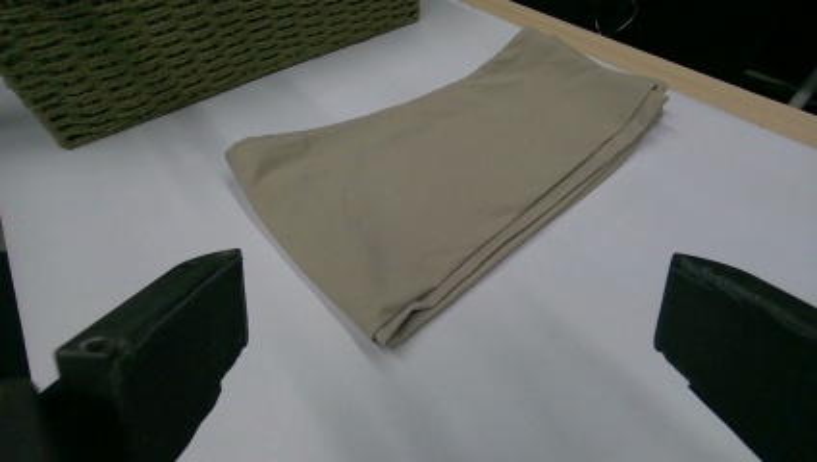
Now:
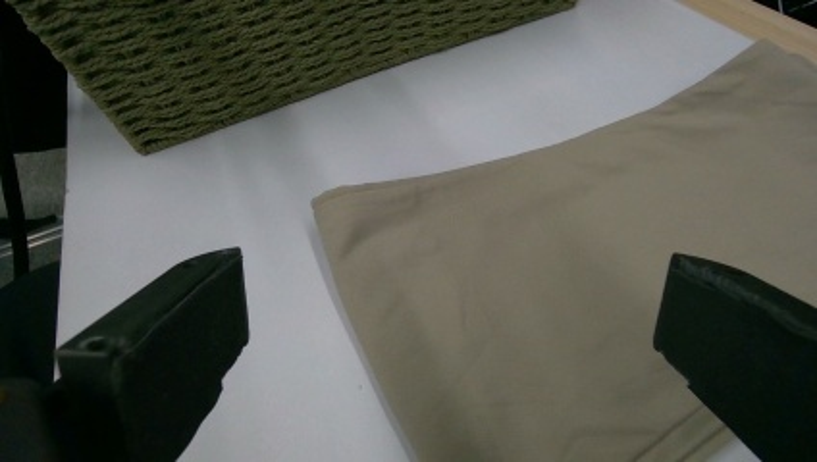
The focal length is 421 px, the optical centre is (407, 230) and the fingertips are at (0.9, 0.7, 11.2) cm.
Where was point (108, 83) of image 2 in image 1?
[36, 84]
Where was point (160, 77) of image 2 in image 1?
[82, 79]
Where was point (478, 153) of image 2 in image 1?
[350, 115]
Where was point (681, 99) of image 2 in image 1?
[486, 67]
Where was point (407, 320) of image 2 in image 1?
[306, 216]
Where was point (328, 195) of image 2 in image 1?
[237, 145]
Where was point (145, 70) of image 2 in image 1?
[68, 72]
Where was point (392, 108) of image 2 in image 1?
[283, 97]
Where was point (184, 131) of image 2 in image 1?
[105, 126]
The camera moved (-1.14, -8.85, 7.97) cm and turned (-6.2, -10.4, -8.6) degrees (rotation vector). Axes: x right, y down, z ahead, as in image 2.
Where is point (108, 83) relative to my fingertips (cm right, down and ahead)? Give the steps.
Same point in image 1: (36, 84)
Lens distortion: small
Corrected for the turn = (36, 84) rotated by (6.2, 10.4, 8.6) degrees = (166, 8)
Parallax in y = 8 - 83 = -75 px
Pixels from centre = 8 - 230 = -222 px
Depth = (focal length * move down - pixels from centre * move ahead) / parallax = (421 * (-8.85) - (-222) * 7.97) / (-75) = (-3725.85 - (-1769.34)) / (-75) = -1956.51 / (-75) = 26.1 cm
Right of the camera: about -18.8 cm
Down from the camera: about -9.2 cm
Offset = (right, down, depth) - fingertips = (-18.8, -9.2, 26.1) - (0.9, 0.7, 11.2) = (-19.7, -9.9, 14.9) cm
Would the fingertips close on that exact spot? no
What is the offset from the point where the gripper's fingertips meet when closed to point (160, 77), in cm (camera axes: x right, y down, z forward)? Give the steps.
Same point in image 1: (82, 79)
Lens distortion: small
Corrected for the turn = (82, 79) rotated by (6.2, 10.4, 8.6) degrees = (204, 6)
Parallax in y = 6 - 77 = -71 px
Pixels from centre = 6 - 230 = -224 px
Depth = (focal length * move down - pixels from centre * move ahead) / parallax = (421 * (-8.85) - (-224) * 7.97) / (-71) = (-3725.85 - (-1785.28)) / (-71) = -1940.57 / (-71) = 27.3 cm
Right of the camera: about -16.2 cm
Down from the camera: about -10.0 cm
Offset = (right, down, depth) - fingertips = (-16.2, -10.0, 27.3) - (0.9, 0.7, 11.2) = (-17.1, -10.7, 16.1) cm
Would the fingertips close on that exact spot? no
